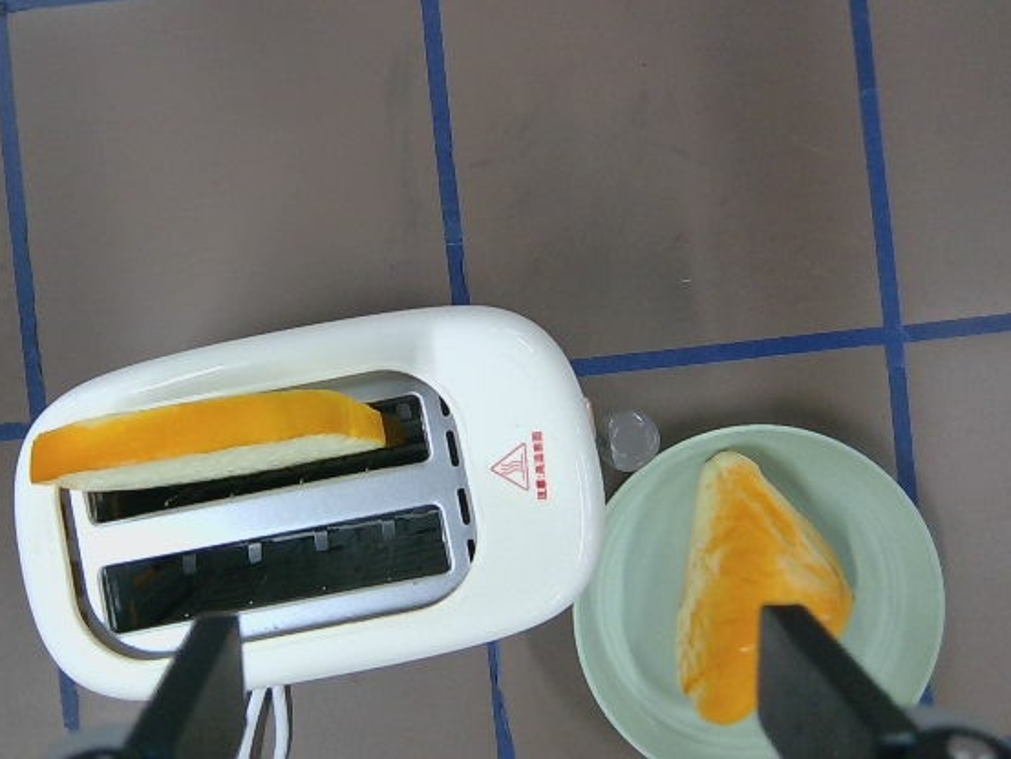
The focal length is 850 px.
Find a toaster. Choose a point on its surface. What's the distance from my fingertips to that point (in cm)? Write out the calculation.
Where the fingertips would meet: pixel (494, 626), depth ≈ 16.0 cm
Toaster: pixel (441, 540), depth ≈ 33.9 cm
Ahead = object depth − fingertip depth = 33.9 − 16.0 = 17.9 cm
Right of the fingertips ≈ -0.8 cm
Down from the fingertips ≈ 3.0 cm
Distance = √(ahead² + right² + down²) = √(17.9² + (-0.8)² + 3.0²) = 18.2 cm
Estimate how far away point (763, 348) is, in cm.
47.4
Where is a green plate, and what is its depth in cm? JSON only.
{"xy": [624, 613], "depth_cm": 47.4}
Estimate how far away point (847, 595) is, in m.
0.440
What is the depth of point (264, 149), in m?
0.476
